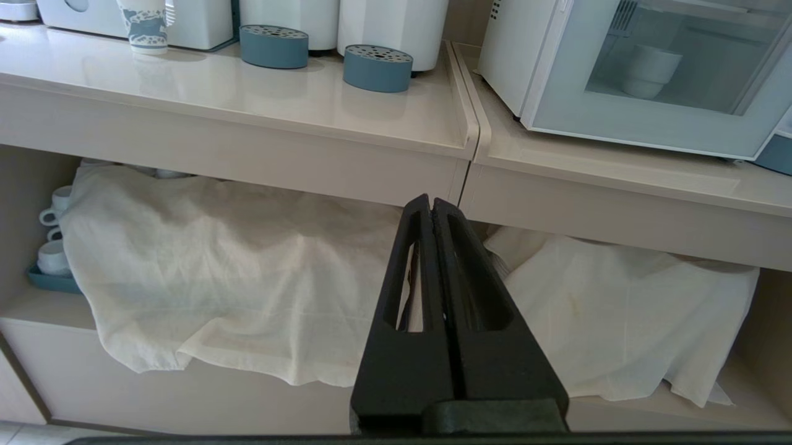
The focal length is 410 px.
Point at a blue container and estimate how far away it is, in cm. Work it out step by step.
Pixel: (273, 44)
Edge pixels: (241, 46), (307, 46)
Apparent size = 307 - 241 = 66 px
Real size ≈ 11.2 cm
Distance from the camera = focal length × real size / apparent size = 410 × 11.2 / 66 = 69.6 cm
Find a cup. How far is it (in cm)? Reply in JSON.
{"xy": [51, 215], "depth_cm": 85.9}
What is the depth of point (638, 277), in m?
0.76
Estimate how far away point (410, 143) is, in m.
0.53
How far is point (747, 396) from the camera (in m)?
0.90
